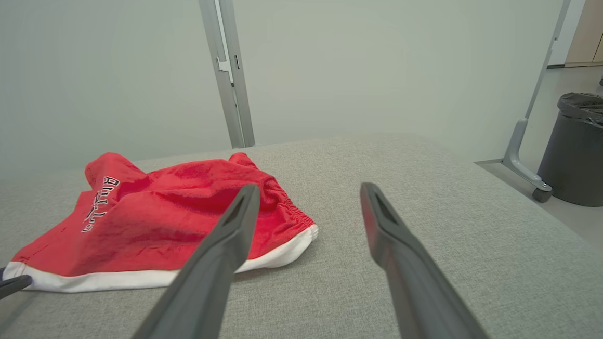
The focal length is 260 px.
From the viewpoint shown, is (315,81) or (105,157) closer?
(105,157)

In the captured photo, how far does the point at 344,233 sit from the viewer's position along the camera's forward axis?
27.3 centimetres

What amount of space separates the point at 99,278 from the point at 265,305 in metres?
0.154

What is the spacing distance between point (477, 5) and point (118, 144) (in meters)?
1.098

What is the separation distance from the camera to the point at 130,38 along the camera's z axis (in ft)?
2.021

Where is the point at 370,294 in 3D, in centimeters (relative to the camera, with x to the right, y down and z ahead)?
(5.8, 10.6, 21.5)

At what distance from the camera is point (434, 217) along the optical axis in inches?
11.46

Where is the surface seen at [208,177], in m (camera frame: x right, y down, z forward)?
(-0.091, 0.008, 0.250)

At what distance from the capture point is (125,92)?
0.673 metres

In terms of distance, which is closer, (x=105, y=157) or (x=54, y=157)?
(x=105, y=157)

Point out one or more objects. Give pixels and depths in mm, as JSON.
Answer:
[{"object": "dark bin", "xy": [586, 150], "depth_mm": 771}, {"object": "shorts", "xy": [165, 218], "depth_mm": 230}, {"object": "grey post", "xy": [225, 62], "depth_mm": 681}]

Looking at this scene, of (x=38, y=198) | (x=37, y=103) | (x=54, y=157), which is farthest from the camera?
(x=54, y=157)

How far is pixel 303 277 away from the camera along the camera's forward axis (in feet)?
0.757

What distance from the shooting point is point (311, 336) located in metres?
0.191

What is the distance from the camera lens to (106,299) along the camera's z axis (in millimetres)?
216

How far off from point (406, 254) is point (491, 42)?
959 mm

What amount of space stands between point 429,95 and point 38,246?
0.930 m

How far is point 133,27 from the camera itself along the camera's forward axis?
0.607 metres
